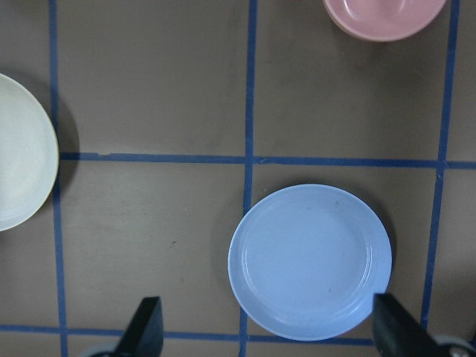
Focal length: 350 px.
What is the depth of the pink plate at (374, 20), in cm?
37.5
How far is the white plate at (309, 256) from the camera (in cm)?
44.2
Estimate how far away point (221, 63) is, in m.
0.424
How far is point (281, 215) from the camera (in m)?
0.438
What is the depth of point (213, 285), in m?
0.460
